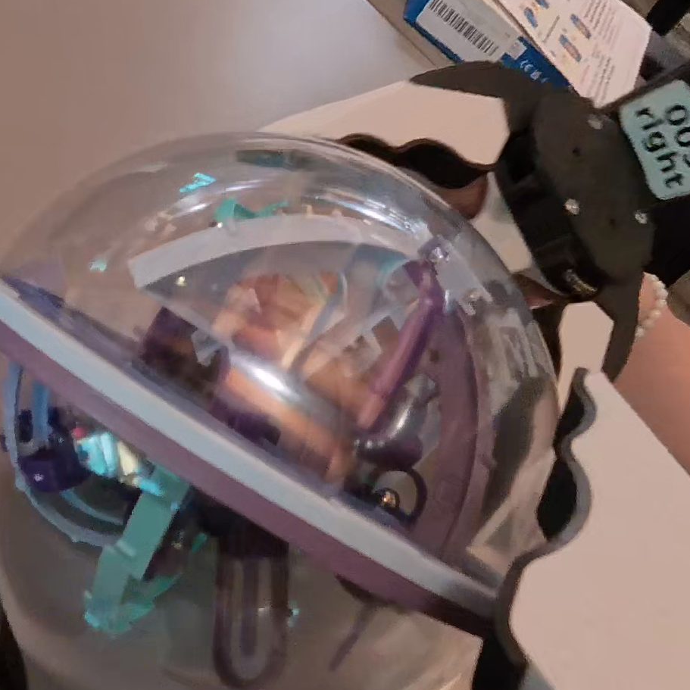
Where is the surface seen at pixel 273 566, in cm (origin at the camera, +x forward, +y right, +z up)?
(9.6, -1.2, -3.7)

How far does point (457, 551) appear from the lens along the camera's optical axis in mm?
108

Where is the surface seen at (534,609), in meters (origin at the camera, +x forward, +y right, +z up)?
(0.074, 0.022, -0.032)

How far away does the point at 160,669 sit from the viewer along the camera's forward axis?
0.101 metres

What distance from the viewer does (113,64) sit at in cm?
32.0

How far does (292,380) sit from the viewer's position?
3.93 inches

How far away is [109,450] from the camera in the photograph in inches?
3.60

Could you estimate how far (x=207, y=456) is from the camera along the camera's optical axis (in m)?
0.080

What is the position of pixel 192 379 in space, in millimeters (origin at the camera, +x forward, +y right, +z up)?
(96, -25, -6)

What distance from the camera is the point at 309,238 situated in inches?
4.54

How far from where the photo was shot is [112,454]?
0.091 meters

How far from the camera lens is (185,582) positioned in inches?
3.77
